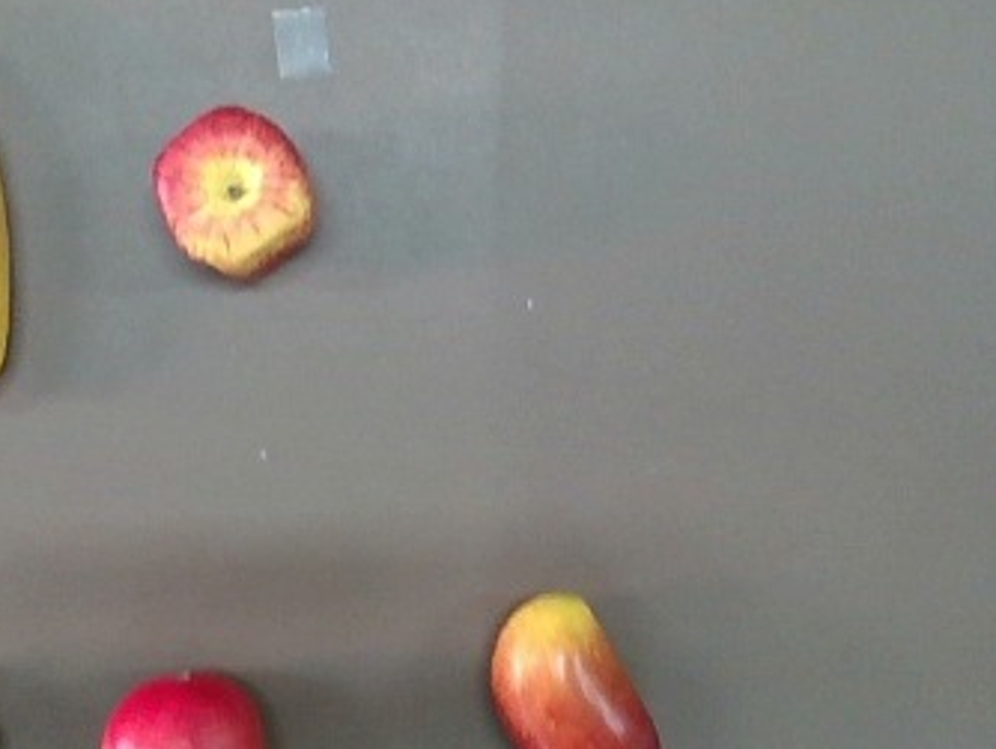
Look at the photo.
[request] Tell me the distance from the viewpoint to the apple at (231, 177). Use inches.
[reply] 19.2 in
[request] I'm about to grab the apple at (231, 177). How wide is it? Use inches.
[reply] 2.5 in
